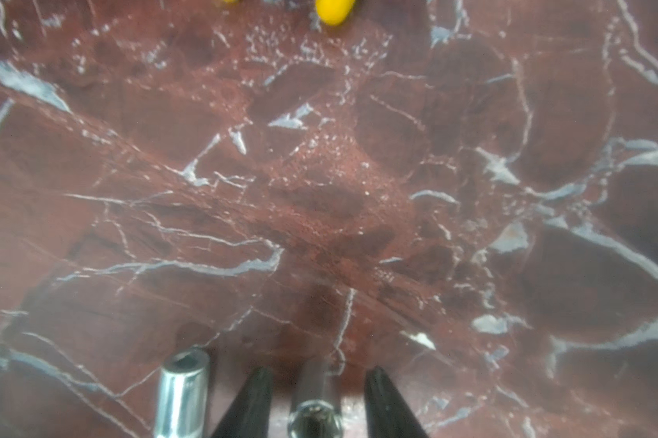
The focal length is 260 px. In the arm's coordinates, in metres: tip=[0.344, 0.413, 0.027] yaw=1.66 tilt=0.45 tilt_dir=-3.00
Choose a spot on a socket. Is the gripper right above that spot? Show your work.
Socket: at (316, 423)
Going straight down, the gripper lands at: (317, 380)
Error right in the picture: about -0.001 m
Error up in the picture: about -0.007 m
Picture right, in the arm's axes = (cos(yaw), sin(yaw)) = (cos(1.66), sin(1.66)) = (-0.089, 0.996)
Picture up, in the arm's axes = (-sin(yaw), cos(yaw)) = (-0.996, -0.089)
Move = error right * picture right + error up * picture up = -0.001 * (-0.089, 0.996) + (-0.007) * (-0.996, -0.089) = (0.007, 0.000) m
New position = tip + move = (0.344, 0.413) + (0.007, 0.000) = (0.351, 0.413) m
Distance to move = sqrt(0.007^2 + 0.000^2) = 0.007 m
Lined up (within 0.02 m)? 0.007 < 0.02, so yes
